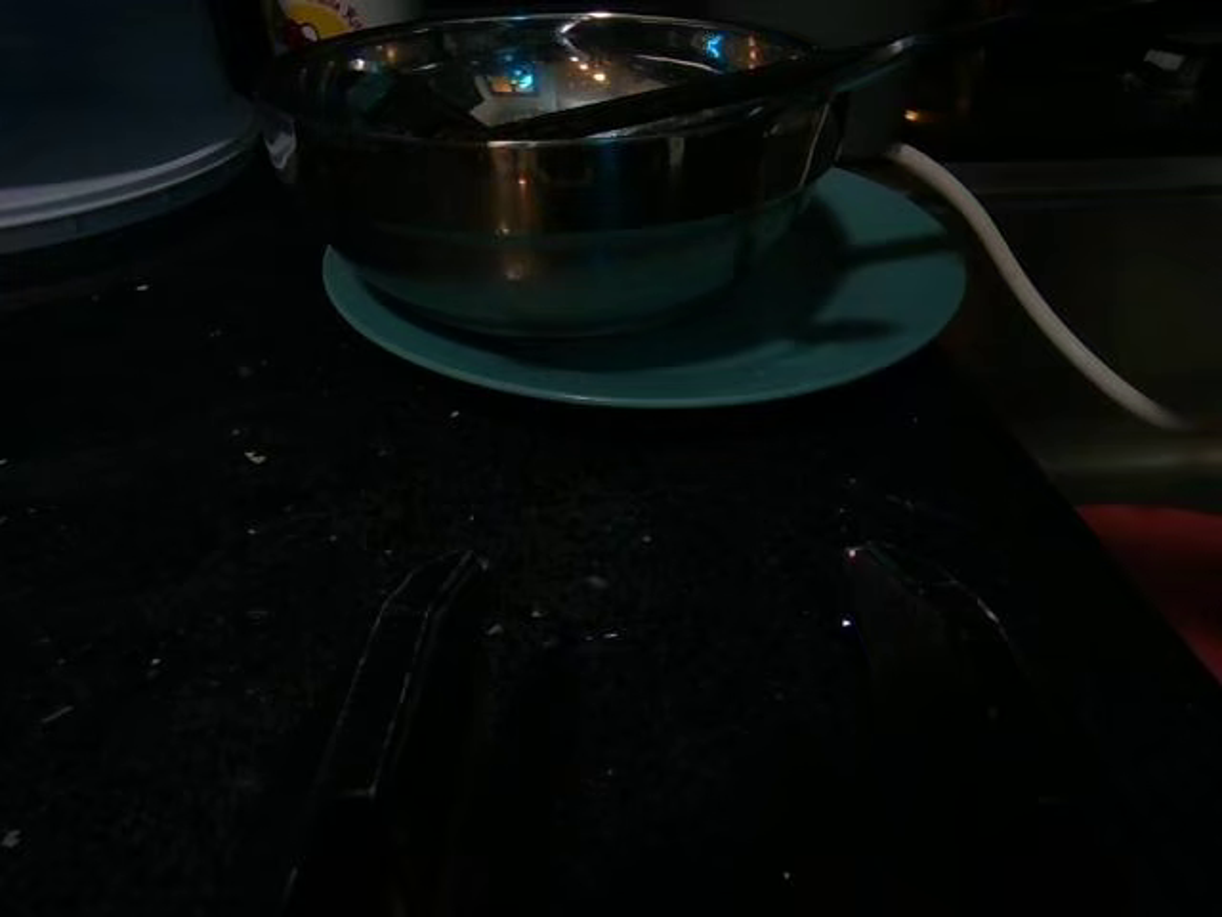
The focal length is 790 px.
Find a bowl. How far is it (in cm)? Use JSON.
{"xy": [600, 234], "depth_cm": 18.1}
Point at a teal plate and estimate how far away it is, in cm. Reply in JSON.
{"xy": [860, 287], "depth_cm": 25.4}
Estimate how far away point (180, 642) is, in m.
0.153
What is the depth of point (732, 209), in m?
0.187
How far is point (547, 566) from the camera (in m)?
0.171
